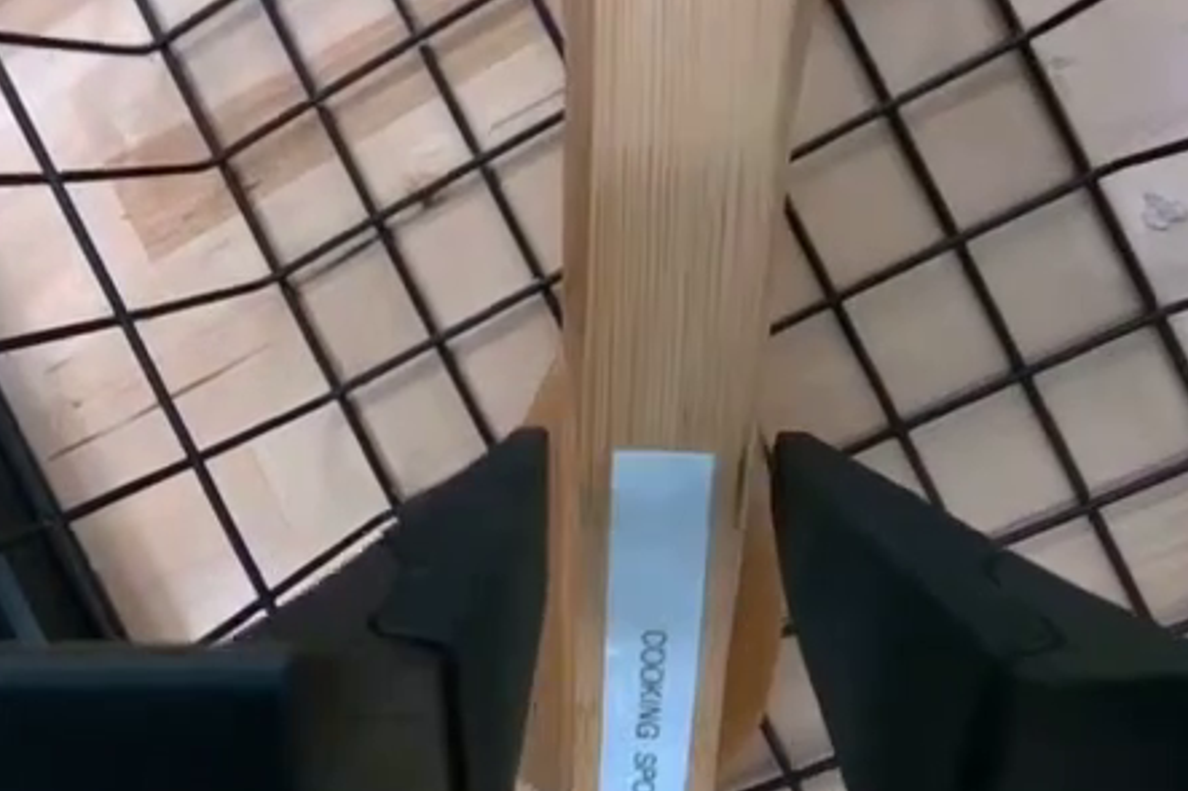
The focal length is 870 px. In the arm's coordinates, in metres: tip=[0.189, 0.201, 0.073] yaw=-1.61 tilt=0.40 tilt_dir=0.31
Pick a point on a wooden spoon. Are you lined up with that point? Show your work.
Wooden spoon: at (658, 248)
Spot straight below the gripper: (662, 484)
Error right in the image ≈ 0.001 m
Error up in the image ≈ 0.027 m
Image right, in the arm's axes = (cos(yaw), sin(yaw)) = (cos(-1.61), sin(-1.61)) = (-0.039, -0.999)
Image up, in the arm's axes = (-sin(yaw), cos(yaw)) = (0.999, -0.039)
Move = error right × image right + error up × image up = 0.001 × (-0.039, -0.999) + 0.027 × (0.999, -0.039) = (0.027, -0.002) m
New position = tip + move = (0.189, 0.201) + (0.027, -0.002) = (0.216, 0.199) m
Distance to move = √(0.027² + (-0.002)²) = 0.027 m
Lined up (within 0.02 m)? 0.027 ≥ 0.02, so no
